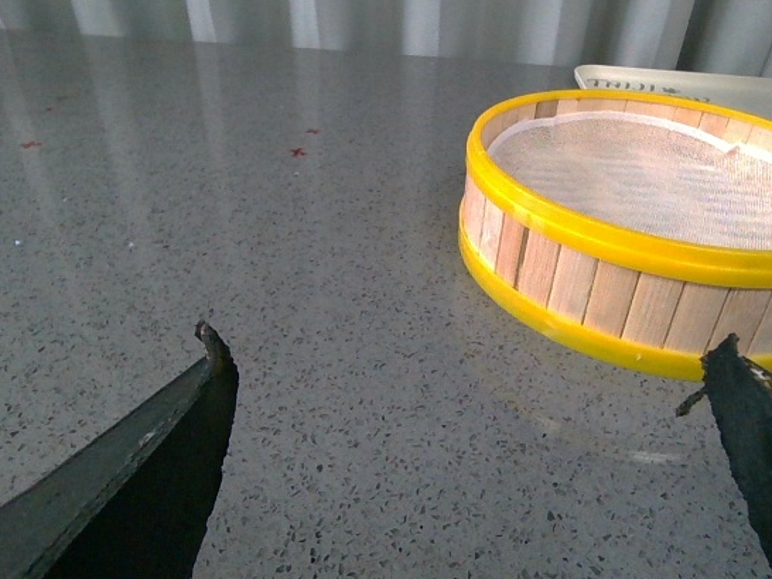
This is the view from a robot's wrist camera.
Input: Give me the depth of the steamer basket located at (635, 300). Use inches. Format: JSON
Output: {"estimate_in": 9.4}
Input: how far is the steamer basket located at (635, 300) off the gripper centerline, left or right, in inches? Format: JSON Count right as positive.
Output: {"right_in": 3.3}
